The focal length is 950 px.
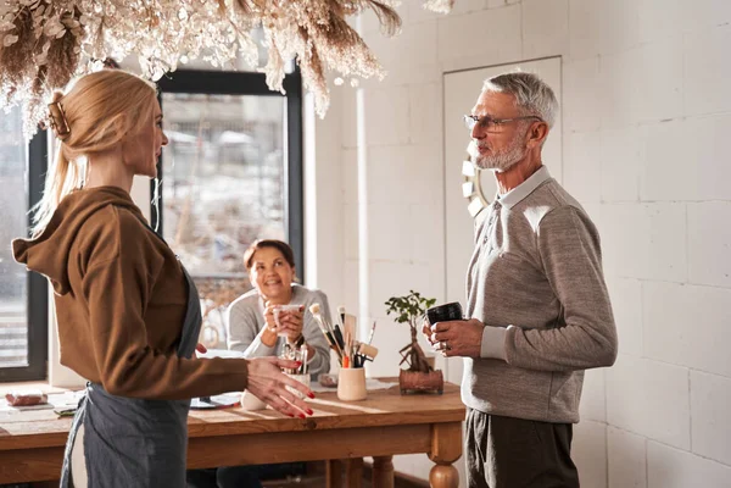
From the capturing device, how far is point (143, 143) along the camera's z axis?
177cm

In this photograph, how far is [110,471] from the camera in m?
1.73

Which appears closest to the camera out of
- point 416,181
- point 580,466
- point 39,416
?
point 39,416

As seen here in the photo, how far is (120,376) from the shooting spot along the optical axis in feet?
5.20

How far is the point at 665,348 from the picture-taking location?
10.3ft

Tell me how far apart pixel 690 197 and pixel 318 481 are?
8.01 feet

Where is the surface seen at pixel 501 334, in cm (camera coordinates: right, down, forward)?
(30, 20, 213)

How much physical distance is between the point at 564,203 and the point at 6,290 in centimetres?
317

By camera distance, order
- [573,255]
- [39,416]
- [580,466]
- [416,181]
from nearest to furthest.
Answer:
[573,255], [39,416], [580,466], [416,181]

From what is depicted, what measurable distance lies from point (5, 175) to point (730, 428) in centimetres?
331

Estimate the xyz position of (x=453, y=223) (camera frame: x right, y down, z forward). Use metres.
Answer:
(0.39, -0.09, 4.19)

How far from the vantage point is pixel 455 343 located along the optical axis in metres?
2.18

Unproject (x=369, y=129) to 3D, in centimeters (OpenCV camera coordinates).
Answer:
(2, -55, 457)

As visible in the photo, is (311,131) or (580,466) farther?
(311,131)

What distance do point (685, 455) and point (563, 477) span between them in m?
1.13

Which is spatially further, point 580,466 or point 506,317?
point 580,466

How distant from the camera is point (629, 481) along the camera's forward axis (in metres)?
3.37

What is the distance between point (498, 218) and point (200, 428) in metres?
1.07

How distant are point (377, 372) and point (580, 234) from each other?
2.56 meters

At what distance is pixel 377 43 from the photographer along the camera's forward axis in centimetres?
450

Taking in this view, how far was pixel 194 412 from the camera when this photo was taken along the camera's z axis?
9.30ft

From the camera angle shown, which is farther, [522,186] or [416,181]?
[416,181]

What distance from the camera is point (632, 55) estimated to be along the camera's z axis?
10.8 feet
